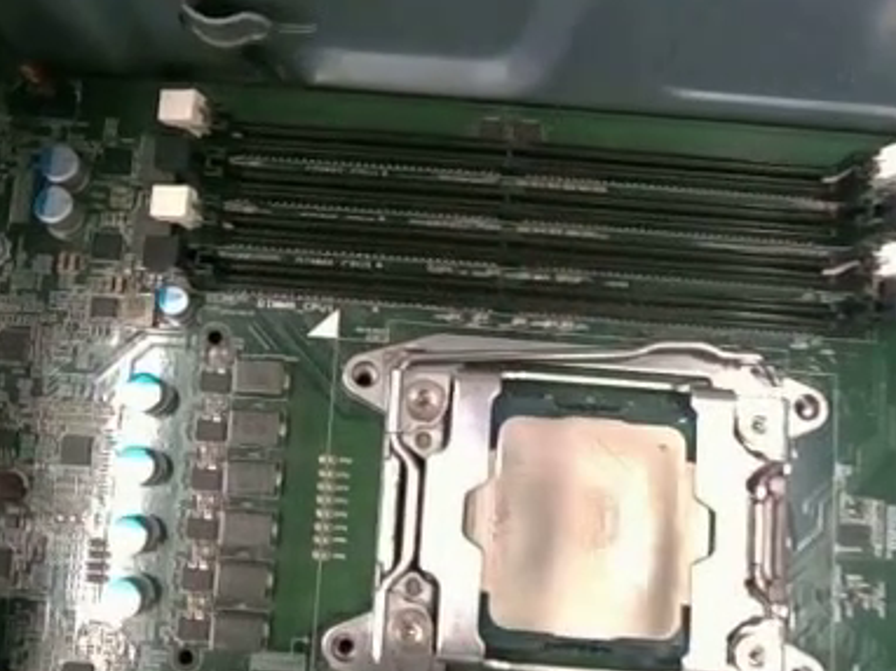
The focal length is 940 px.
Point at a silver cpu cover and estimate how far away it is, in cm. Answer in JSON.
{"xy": [615, 538], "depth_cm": 18.5}
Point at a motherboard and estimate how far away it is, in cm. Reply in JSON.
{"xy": [315, 400], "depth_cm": 19.5}
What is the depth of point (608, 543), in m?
0.185
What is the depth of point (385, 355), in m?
0.195
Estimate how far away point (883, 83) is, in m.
0.188
